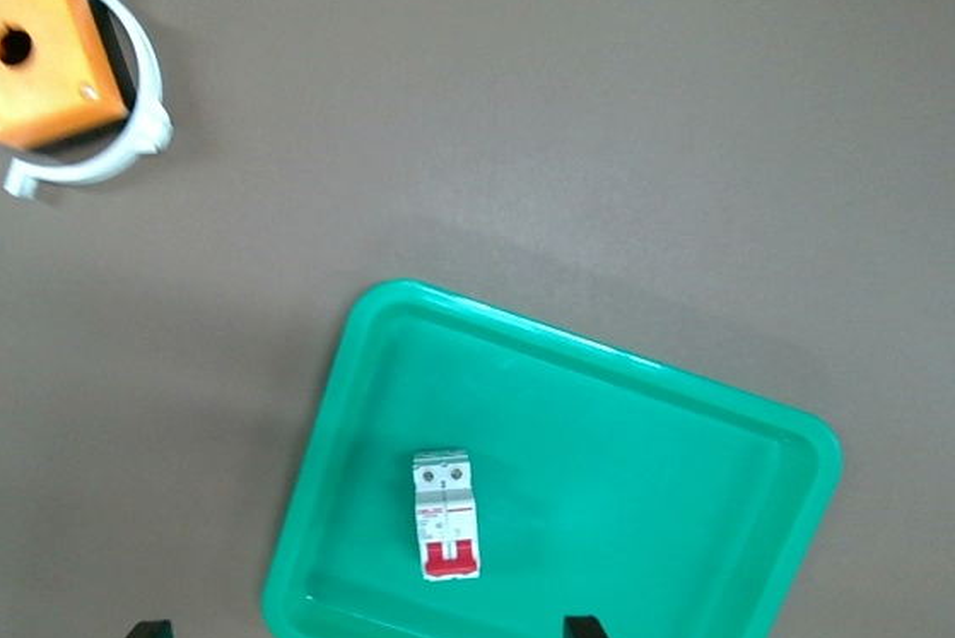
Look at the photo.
Is 9 centimetres more than the distance from the fingertips to the breaker at column 446, row 517? (Y/N)
Don't guess: give "none" if it isn't shown. N
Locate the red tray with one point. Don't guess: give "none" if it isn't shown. none
